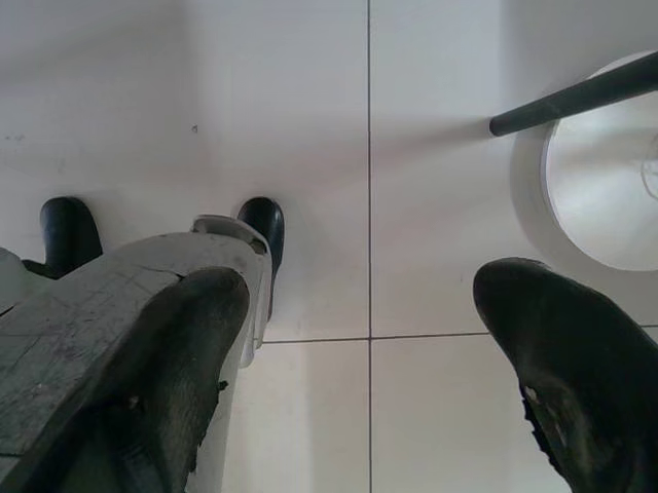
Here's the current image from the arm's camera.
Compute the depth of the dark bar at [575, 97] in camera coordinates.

38.7 centimeters

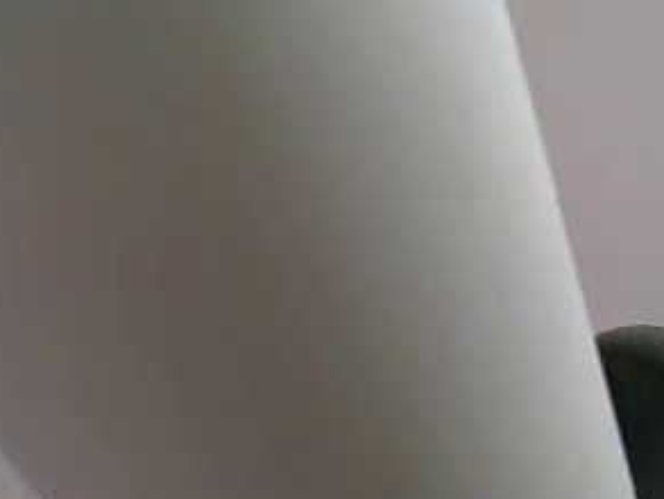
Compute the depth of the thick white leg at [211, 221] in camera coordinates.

5.6 centimeters

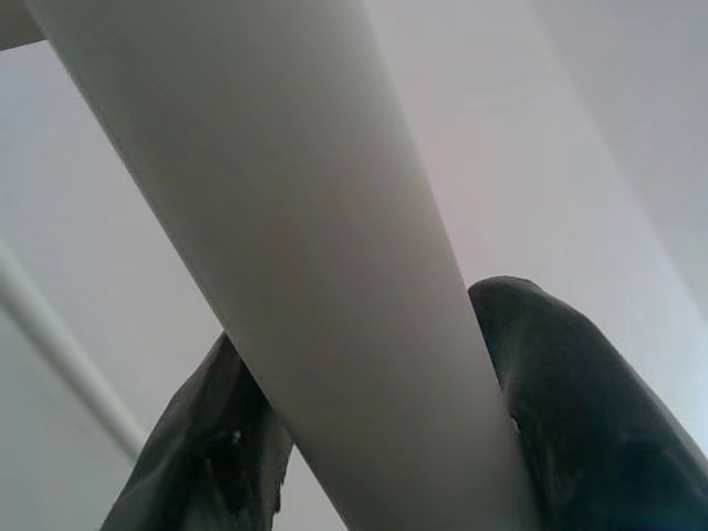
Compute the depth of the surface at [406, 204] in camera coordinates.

6.1 centimeters

